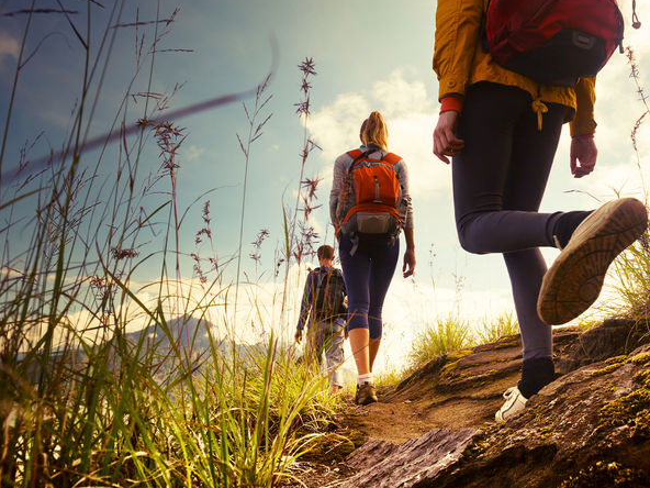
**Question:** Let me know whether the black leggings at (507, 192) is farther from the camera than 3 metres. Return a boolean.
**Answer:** false

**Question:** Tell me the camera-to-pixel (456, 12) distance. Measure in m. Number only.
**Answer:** 1.43

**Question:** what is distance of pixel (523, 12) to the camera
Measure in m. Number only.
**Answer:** 1.32

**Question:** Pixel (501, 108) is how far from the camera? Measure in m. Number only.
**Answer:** 1.38

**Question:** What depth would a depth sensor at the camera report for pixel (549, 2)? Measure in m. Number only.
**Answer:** 1.31

